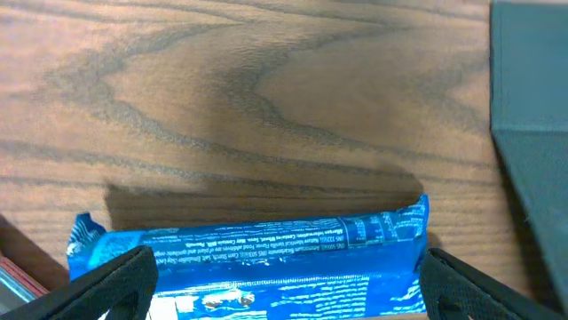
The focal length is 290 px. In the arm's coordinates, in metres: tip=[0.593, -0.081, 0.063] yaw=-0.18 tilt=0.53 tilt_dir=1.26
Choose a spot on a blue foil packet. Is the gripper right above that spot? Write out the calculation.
Blue foil packet: at (257, 253)
Where the gripper would land: (279, 245)
Gap right in the picture: about -0.008 m
Gap up in the picture: about -0.004 m
Picture right, in the arm's axes = (cos(yaw), sin(yaw)) = (cos(-0.18), sin(-0.18)) = (0.984, -0.179)
Picture up, in the arm's axes = (-sin(yaw), cos(yaw)) = (0.179, 0.984)
Move = gap right * picture right + gap up * picture up = -0.008 * (0.984, -0.179) + (-0.004) * (0.179, 0.984) = (-0.009, -0.003) m
Goal = tip + move = (0.593, -0.081) + (-0.009, -0.003) = (0.584, -0.084) m
Length of the move = sqrt((-0.009)^2 + (-0.003)^2) = 0.009 m
Lined up (within 0.02 m)? 0.009 < 0.02, so yes
